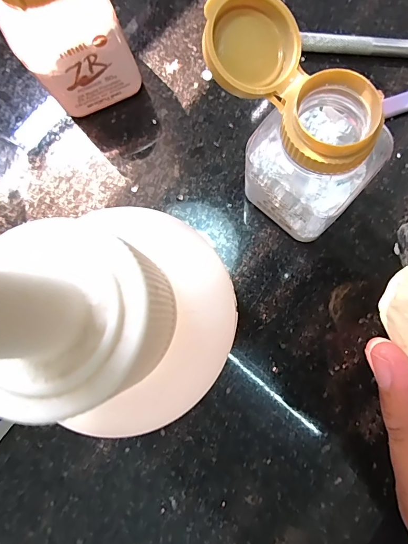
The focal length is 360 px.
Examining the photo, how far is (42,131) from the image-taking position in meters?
0.179

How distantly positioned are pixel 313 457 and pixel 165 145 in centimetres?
15.1

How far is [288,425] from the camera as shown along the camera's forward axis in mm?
152

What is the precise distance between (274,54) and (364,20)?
109 millimetres

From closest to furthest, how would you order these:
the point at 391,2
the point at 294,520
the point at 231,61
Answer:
the point at 231,61
the point at 294,520
the point at 391,2

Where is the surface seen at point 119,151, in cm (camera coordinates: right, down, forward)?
(-4.0, -6.0, 17.4)

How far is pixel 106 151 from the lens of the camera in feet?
0.572

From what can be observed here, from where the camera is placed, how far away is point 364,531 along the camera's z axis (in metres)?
0.145

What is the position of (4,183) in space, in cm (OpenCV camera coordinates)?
(-9.4, -4.3, 17.7)

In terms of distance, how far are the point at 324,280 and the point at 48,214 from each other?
0.130 meters

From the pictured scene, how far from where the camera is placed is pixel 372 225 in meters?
0.157

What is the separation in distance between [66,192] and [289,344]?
12.4cm

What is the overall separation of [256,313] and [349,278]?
0.045 m

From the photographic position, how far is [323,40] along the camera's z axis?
163mm

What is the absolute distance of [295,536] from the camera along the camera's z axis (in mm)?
147

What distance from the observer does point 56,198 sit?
0.173 metres

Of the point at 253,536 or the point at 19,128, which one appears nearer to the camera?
the point at 253,536

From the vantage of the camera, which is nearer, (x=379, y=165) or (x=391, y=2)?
(x=379, y=165)

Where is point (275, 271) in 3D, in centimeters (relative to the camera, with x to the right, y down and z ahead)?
(3.2, -0.1, 16.0)

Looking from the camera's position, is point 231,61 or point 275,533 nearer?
point 231,61

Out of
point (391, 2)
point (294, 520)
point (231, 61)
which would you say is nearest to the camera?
point (231, 61)

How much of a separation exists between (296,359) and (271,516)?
59 millimetres

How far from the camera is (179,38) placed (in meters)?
0.178
